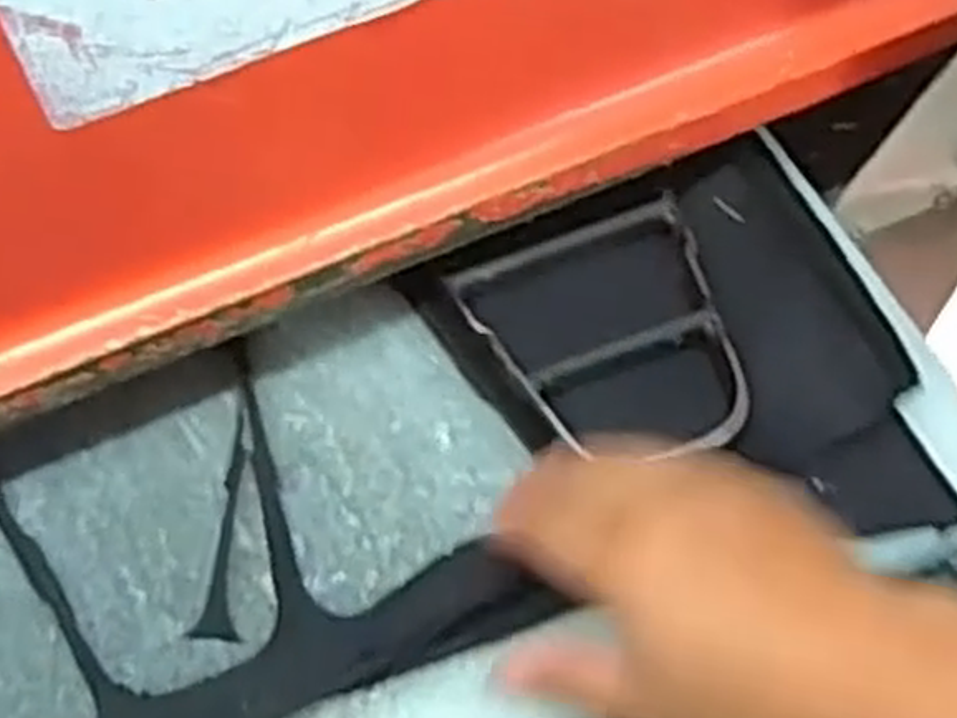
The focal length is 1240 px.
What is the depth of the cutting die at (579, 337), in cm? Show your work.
Endpoints: (628, 209), (718, 448)
Real size: about 10.8 cm
Apparent size = sqrt((718 - 628)^2 + (448 - 209)^2) = 255 px
Depth = focal length * real size / apparent size = 1240 * 10.8 / 255 = 52.5 cm
